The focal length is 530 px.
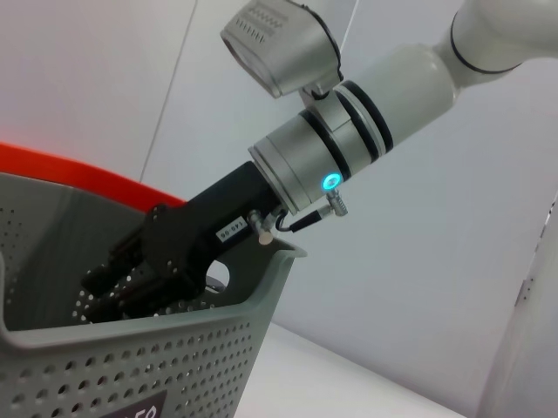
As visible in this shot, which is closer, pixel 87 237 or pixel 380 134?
pixel 380 134

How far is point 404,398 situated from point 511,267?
241mm

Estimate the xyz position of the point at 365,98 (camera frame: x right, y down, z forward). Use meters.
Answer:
(0.060, -0.074, 0.347)

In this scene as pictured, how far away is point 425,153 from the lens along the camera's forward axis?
32.39 inches

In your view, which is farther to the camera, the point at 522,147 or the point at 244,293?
the point at 522,147

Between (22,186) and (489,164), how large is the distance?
629 millimetres

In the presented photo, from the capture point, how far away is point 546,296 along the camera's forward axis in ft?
2.463

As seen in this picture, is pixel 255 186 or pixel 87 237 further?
pixel 87 237

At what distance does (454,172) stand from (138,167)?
480 mm

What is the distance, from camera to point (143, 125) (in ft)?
1.825

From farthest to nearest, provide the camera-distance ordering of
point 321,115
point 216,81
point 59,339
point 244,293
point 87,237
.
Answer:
1. point 216,81
2. point 87,237
3. point 244,293
4. point 321,115
5. point 59,339

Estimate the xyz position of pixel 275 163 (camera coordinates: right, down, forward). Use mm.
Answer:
(2, -33, 350)

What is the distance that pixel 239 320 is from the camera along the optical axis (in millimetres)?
325

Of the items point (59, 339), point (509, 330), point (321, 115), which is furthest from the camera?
point (509, 330)

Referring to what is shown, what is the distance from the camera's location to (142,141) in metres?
0.562

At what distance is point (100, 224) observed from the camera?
1.592 feet

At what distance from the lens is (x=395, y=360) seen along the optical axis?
82.5 centimetres

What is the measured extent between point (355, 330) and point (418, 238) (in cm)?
17.8

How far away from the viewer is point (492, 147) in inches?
30.99

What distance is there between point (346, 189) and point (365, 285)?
0.158 meters

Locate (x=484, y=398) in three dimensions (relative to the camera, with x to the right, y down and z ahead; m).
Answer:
(0.304, 0.269, 0.774)

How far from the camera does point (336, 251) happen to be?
87.0 centimetres
